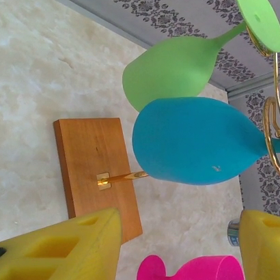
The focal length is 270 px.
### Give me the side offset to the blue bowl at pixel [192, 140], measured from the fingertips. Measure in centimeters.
0.9 right

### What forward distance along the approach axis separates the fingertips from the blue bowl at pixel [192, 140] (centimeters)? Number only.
10.9

